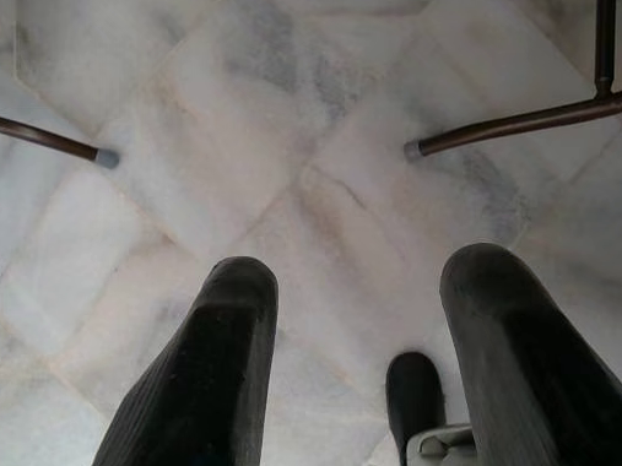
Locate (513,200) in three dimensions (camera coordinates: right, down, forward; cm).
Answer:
(26.6, -4.2, 65.0)

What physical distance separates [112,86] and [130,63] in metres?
0.044

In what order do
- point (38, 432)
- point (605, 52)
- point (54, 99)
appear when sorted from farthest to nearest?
1. point (54, 99)
2. point (38, 432)
3. point (605, 52)

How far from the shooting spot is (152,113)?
736 mm

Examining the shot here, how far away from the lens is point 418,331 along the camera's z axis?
637mm

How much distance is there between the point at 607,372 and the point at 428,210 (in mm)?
611

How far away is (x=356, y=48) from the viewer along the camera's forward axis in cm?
71.0

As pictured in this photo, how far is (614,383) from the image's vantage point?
62 mm

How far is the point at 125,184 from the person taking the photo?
723 mm

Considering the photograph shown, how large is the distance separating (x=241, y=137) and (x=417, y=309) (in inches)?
13.31

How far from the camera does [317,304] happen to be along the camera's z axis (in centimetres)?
66.0

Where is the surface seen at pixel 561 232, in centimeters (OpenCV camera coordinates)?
(32.4, -0.1, 63.6)

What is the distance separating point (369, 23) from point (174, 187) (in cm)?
35.7

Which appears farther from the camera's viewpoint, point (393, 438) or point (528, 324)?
point (393, 438)

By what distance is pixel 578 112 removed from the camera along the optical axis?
517 mm

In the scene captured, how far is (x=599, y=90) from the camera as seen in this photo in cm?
50.9

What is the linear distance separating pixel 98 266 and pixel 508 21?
0.662m

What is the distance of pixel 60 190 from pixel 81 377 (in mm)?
267

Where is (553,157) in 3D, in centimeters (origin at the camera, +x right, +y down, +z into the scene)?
(32.0, -9.9, 65.2)

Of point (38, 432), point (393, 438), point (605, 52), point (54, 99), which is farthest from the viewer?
point (54, 99)

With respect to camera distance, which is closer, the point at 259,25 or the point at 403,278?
the point at 403,278

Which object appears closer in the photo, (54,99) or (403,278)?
(403,278)

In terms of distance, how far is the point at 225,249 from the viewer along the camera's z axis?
688 millimetres
